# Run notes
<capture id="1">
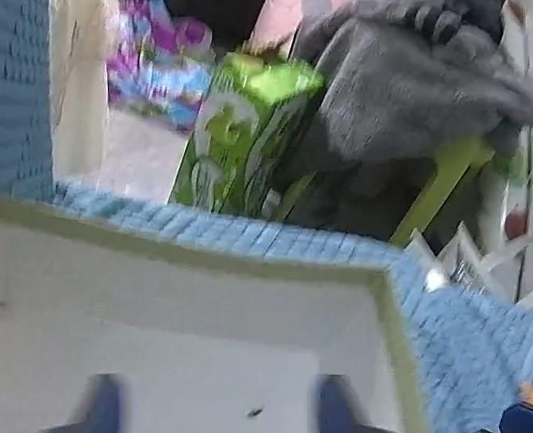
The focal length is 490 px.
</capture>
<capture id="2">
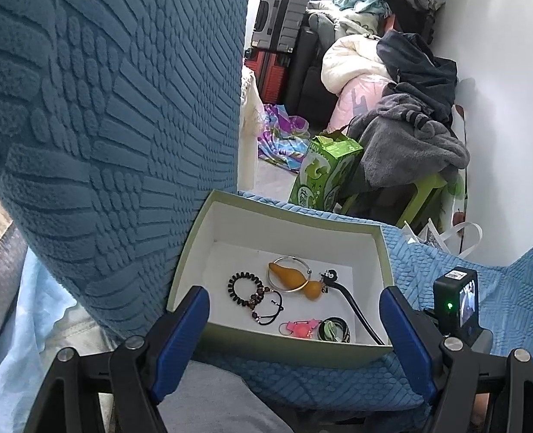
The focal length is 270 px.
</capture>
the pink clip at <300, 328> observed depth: 33 cm.
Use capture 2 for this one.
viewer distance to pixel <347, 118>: 104 cm.
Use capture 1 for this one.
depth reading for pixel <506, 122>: 66 cm.
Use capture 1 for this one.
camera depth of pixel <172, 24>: 131 cm.
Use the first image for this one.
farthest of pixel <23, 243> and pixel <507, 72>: Pixel <507, 72>.
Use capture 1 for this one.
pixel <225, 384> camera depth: 31 cm.
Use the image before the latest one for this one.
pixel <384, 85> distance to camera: 70 cm.
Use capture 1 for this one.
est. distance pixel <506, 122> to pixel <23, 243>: 67 cm.
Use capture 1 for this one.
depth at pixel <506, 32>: 88 cm.
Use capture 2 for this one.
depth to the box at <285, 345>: 24 cm.
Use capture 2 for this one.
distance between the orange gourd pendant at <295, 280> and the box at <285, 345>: 14 cm.
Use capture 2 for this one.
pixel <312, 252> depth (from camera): 39 cm.
